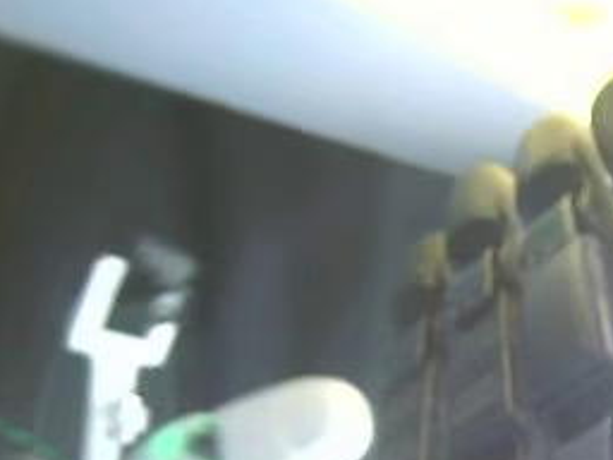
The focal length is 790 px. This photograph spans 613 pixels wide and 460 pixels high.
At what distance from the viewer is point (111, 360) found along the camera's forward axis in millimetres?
372

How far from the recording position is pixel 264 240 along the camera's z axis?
0.864 m

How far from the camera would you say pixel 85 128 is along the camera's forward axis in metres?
0.975

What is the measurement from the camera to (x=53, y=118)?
0.992m

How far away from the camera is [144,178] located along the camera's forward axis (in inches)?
36.68

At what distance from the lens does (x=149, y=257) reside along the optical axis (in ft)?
1.240
